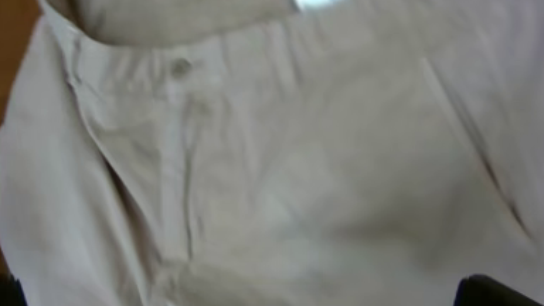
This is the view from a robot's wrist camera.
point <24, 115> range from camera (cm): 38.0
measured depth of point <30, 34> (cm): 42.8
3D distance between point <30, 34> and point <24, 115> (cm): 10.0
